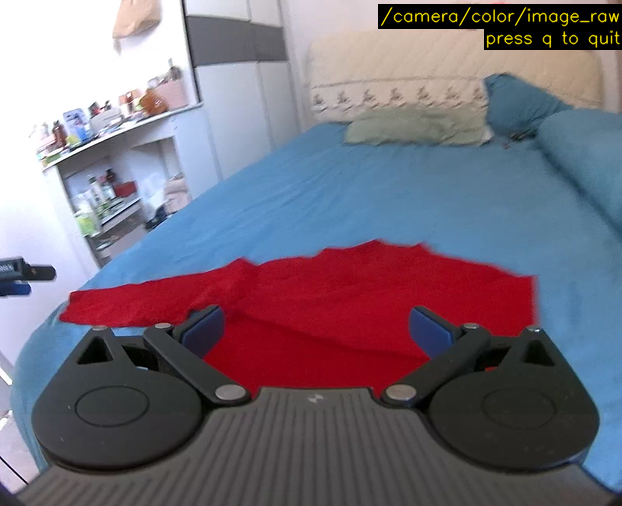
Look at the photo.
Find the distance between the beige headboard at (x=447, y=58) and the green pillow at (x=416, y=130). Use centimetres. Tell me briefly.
About 56.0 centimeters.
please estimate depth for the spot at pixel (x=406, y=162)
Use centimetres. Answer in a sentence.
Its depth is about 96.0 centimeters.
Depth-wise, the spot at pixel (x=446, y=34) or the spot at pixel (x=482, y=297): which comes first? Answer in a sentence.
That would be the spot at pixel (x=482, y=297).
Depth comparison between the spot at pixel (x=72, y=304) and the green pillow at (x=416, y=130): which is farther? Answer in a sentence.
That's the green pillow at (x=416, y=130).
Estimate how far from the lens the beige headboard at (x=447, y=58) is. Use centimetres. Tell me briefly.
Roughly 116.9 centimeters from the viewpoint.
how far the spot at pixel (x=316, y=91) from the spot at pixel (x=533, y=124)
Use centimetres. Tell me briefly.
Best guess: 121.3 centimeters.
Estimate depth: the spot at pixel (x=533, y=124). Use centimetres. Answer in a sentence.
The spot at pixel (x=533, y=124) sits about 99.0 centimeters away.
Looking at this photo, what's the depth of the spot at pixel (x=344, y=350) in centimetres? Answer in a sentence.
The depth is 35.6 centimeters.
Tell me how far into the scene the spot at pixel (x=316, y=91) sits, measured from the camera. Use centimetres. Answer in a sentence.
The depth is 154.0 centimeters.
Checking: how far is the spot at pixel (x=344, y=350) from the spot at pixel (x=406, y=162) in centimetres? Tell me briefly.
approx 79.5 centimeters
